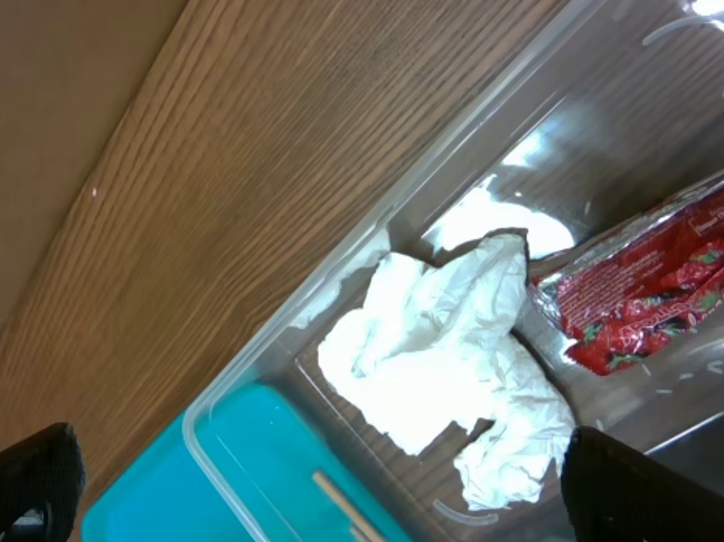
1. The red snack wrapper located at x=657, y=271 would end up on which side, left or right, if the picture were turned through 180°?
left
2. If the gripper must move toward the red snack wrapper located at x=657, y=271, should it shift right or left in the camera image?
right
